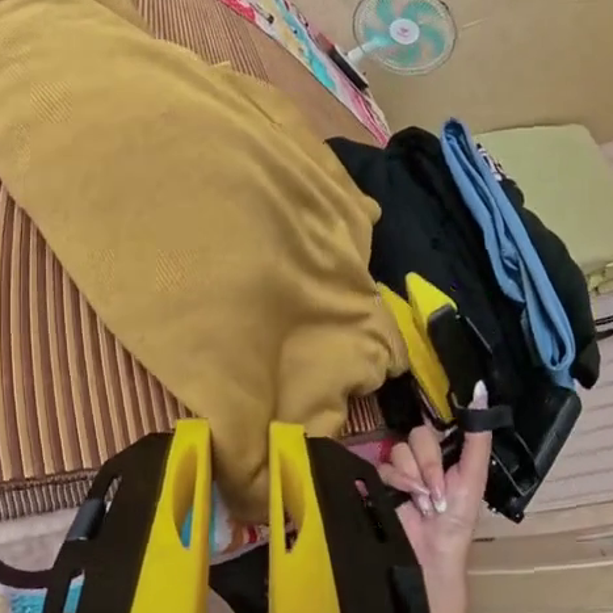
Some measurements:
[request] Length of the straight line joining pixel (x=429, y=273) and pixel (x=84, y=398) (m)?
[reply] About 0.327 m.
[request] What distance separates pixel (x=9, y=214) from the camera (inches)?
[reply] It's 5.3 in away.
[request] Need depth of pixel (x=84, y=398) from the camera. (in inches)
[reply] Depth: 5.2 in.
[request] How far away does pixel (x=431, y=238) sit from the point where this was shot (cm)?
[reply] 38.9 cm, roughly.
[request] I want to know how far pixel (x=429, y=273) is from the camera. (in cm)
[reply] 37.0 cm, roughly.
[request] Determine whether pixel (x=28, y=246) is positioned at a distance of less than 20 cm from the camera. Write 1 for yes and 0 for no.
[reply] 1
